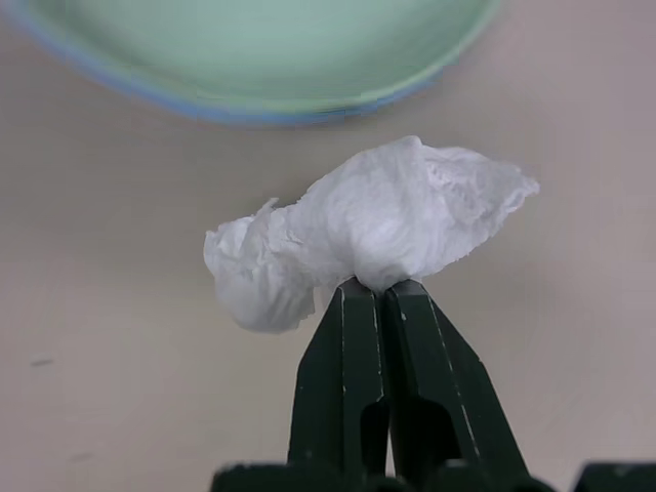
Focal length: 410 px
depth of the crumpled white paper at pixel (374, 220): 8.8 cm
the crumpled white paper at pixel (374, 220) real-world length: 8.1 cm
